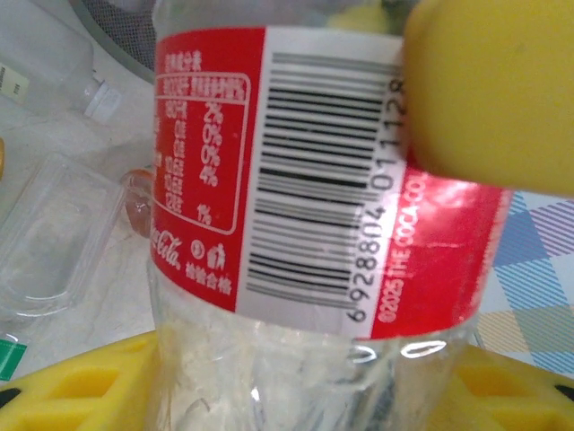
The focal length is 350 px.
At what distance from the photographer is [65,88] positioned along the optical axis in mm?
248

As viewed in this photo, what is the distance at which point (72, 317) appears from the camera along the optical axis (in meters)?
0.25

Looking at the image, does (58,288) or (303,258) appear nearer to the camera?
(303,258)

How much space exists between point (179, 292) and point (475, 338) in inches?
30.51

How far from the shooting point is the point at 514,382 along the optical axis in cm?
6.7

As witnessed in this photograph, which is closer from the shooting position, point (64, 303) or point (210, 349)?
point (210, 349)

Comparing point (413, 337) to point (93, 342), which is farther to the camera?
point (93, 342)

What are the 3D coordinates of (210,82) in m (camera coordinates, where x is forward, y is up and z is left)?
(0.056, 0.022, 0.011)

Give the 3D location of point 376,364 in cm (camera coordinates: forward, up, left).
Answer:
(5.9, -2.5, -1.6)

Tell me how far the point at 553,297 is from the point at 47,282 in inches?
28.71

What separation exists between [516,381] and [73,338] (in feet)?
0.89

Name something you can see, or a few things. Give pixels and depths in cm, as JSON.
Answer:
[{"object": "red-labelled bottle", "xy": [296, 180], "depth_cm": 5.3}]

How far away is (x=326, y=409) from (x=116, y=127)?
12.59 inches

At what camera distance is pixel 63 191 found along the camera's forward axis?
0.888 feet

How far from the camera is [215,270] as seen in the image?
0.06 metres

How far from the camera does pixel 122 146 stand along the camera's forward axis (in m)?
0.31

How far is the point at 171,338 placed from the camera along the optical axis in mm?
68

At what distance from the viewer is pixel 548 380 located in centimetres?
6.4
